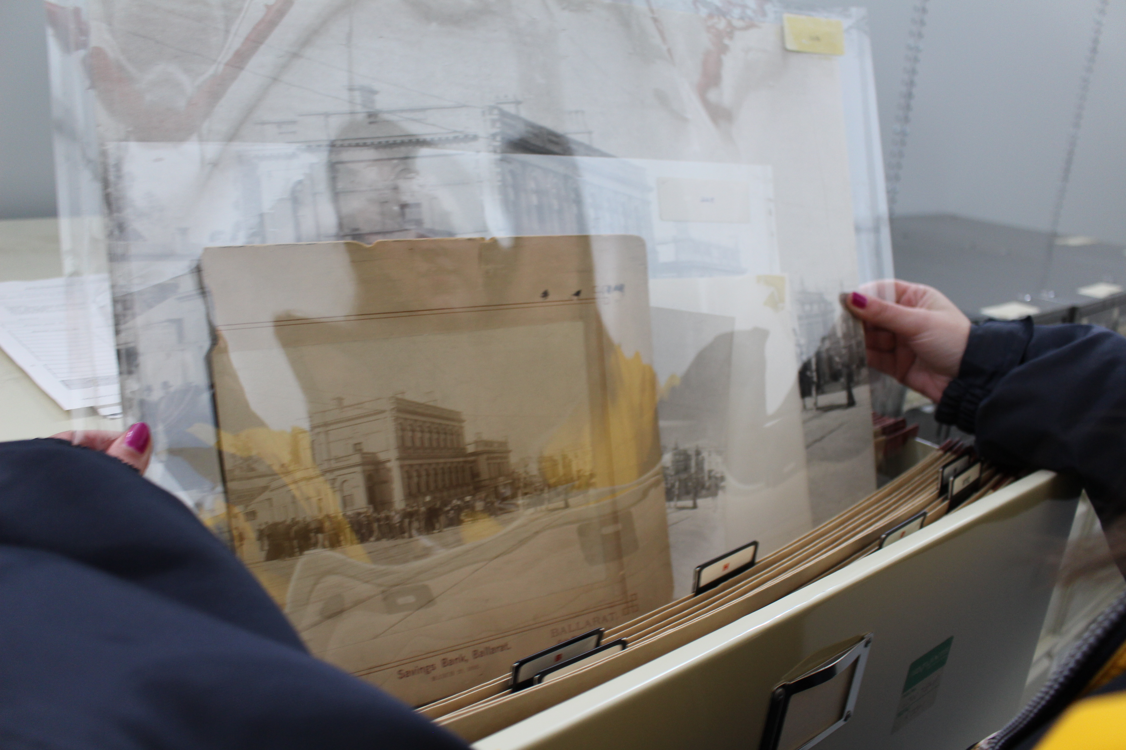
- distance the stack of folder located at (725,598) and the jacket cuff located at (983,370)
In m, please.
= 0.320
- Which one is less deep in the scene, the jacket cuff located at (983,370) or the surface at (249,54)?
= surface at (249,54)
- I want to know how far the stack of folder located at (725,598) is from the camera. In m, please.
= 0.407
- Looking at this photo, what's the depth of the surface at (1117,638), in m?
= 0.327
- Compute the depth of the surface at (133,86) in camera coordinates. In m, please.
= 0.393
- Camera distance of the surface at (363,12), in m?
= 0.440
- Say how far the surface at (249,54) is from the surface at (363,12). In m, please.
= 0.074
